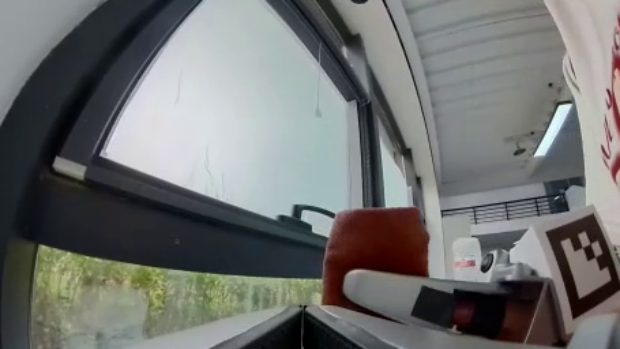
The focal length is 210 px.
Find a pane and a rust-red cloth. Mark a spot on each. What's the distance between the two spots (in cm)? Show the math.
Pane: pixel (235, 115), depth ~ 39.2 cm
Rust-red cloth: pixel (389, 240), depth ~ 13.7 cm
Gap across the image ~ 28.4 cm
Depth gap = 39.2 - 13.7 = 25.5 cm
Total distance = sqrt(gap across the image**2 + depth gap**2) = sqrt(28.4**2 + 25.5**2) = 38.2 cm
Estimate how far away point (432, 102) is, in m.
2.116
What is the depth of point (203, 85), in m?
0.337
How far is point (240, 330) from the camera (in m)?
0.077
